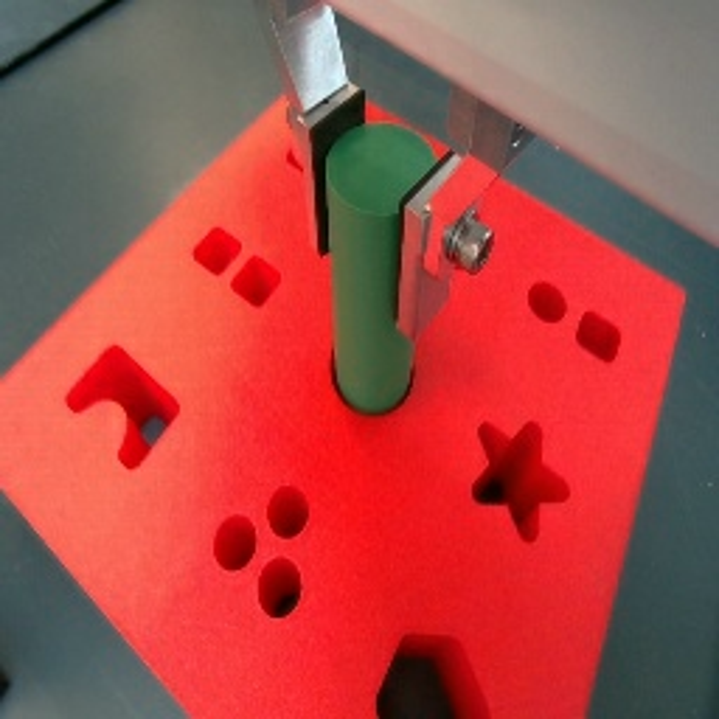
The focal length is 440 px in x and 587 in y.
The distance from the surface at (369,144) to the surface at (650,386) is 147 mm.
For the surface at (369,144) versus the surface at (279,335), closer to the camera is the surface at (369,144).
The image puts the surface at (650,386) at a depth of 187 mm.
The camera sees the surface at (400,37) at a depth of 82 mm.
The surface at (400,37) lies at a distance from the surface at (139,540) of about 143 mm.
The depth at the surface at (709,535) is 214 mm.
The estimated depth of the surface at (139,540) from the camera is 152 mm.
Looking through the camera, the surface at (37,77) is about 333 mm away.
